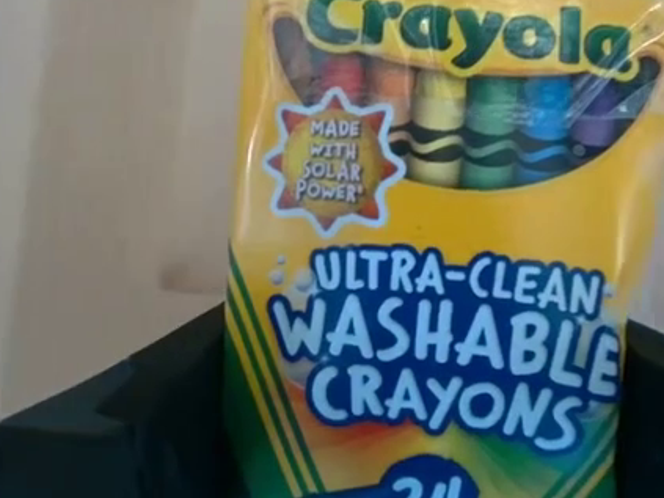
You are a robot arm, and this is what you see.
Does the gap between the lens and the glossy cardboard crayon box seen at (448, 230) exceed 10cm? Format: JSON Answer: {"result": false}
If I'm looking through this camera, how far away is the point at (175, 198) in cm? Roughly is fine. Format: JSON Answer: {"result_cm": 18}
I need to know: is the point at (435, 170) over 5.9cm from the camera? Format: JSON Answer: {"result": true}
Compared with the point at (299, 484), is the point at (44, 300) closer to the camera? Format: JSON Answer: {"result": false}
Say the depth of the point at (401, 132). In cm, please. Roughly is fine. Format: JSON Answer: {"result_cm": 8}
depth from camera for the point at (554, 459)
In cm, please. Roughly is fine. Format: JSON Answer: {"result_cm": 8}
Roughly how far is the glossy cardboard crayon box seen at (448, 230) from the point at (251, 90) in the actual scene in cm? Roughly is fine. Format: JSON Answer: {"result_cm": 4}
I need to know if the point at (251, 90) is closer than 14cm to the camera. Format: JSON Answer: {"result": true}
